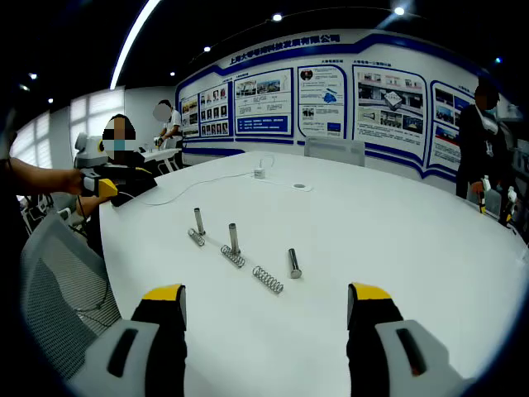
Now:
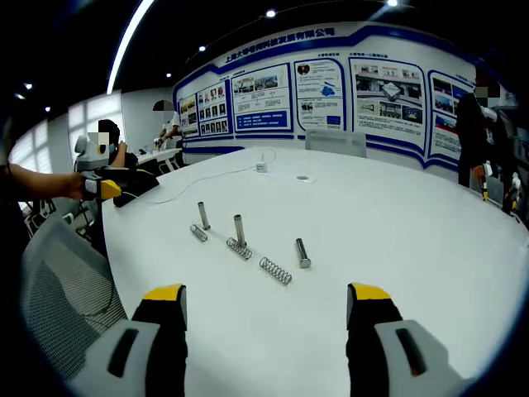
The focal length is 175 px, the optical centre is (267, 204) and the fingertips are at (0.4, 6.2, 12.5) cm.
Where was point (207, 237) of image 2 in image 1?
[204, 242]
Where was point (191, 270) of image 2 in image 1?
[188, 272]
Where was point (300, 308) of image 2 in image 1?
[290, 316]
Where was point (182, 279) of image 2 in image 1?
[179, 280]
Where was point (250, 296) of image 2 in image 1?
[243, 303]
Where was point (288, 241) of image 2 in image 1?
[282, 250]
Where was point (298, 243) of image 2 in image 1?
[291, 253]
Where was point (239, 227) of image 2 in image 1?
[233, 236]
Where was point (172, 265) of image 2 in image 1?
[168, 267]
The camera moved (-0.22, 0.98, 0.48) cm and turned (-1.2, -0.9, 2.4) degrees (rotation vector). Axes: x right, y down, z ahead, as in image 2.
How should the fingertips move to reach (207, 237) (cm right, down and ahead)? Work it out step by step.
In image 1: (204, 242)
Lens distortion: small
With the camera's turn undone = (204, 242) rotated by (1.2, 0.9, -2.4) degrees = (209, 241)
Parallax in y = 241 - 237 = 4 px, too small to triangulate
Depth by eye ≈ 31.4 cm
Right of the camera ≈ -11.3 cm
Down from the camera ≈ 6.3 cm
From the fingertips = (right, down, depth) - fingertips = (-11.3, 6.3, 31.4) - (0.4, 6.2, 12.5) = (-11.7, 0.1, 18.9) cm
Is that point where the fingertips would close? no
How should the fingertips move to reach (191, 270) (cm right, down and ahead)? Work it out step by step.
In image 1: (188, 272)
Lens distortion: too large to triangulate
Depth by eye ≈ 23.8 cm
Right of the camera ≈ -11.8 cm
Down from the camera ≈ 10.1 cm
From the fingertips = (right, down, depth) - fingertips = (-11.8, 10.1, 23.8) - (0.4, 6.2, 12.5) = (-12.2, 3.9, 11.3) cm
Is that point where the fingertips would close? no
